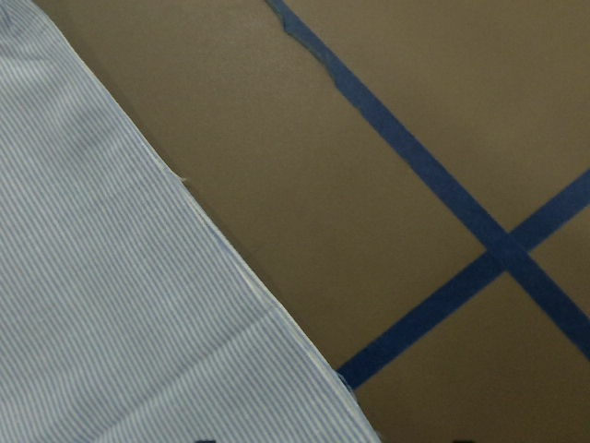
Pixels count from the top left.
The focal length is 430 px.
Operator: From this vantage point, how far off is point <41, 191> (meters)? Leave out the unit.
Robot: 0.217
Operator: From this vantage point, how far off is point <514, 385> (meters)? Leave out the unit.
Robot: 0.155
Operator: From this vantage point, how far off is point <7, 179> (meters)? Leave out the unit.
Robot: 0.221
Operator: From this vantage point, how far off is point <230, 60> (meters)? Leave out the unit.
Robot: 0.211
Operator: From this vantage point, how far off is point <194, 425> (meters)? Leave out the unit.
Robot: 0.171
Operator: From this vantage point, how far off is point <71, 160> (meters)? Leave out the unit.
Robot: 0.218
